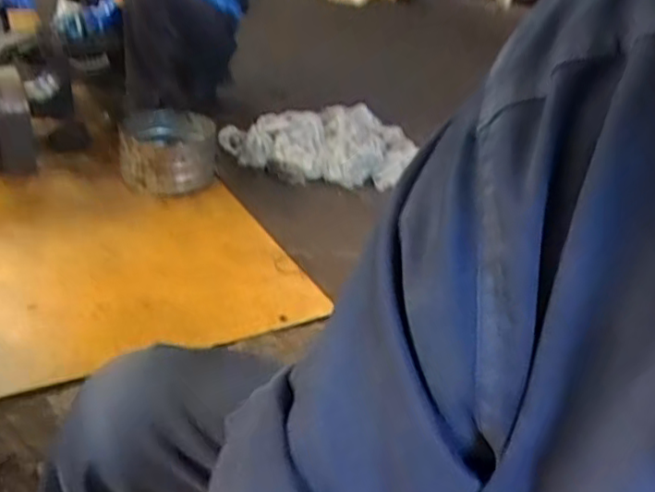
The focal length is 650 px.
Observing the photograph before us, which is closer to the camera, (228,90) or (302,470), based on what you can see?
(302,470)

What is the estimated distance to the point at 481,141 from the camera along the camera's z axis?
22.3 centimetres

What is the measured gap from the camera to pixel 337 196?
1.639m

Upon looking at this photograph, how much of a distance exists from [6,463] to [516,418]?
2.943 ft

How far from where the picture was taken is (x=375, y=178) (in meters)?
1.672

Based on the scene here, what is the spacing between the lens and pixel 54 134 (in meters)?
1.988

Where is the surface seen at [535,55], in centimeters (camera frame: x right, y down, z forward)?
(6.8, -6.3, 21.3)

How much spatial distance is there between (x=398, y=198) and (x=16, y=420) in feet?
3.098

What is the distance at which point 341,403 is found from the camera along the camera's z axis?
9.88 inches

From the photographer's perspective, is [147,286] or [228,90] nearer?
[147,286]

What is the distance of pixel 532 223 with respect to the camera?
20.4 cm

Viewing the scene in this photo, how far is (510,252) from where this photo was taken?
21.1 cm

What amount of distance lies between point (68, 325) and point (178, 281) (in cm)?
25.0

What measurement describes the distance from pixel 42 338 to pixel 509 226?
113.1 centimetres

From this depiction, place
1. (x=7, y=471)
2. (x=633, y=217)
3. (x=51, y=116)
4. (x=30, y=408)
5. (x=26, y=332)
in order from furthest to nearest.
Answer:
(x=51, y=116), (x=26, y=332), (x=30, y=408), (x=7, y=471), (x=633, y=217)

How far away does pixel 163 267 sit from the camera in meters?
1.414

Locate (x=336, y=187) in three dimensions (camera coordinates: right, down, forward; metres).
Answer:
(0.023, -0.149, 1.646)

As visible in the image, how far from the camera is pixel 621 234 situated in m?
0.196

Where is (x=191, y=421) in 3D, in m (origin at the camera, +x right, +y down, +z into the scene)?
(-0.085, 0.110, 0.407)

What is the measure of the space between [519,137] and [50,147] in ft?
6.792

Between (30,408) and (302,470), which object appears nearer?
(302,470)

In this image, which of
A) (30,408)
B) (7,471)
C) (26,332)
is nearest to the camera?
(7,471)
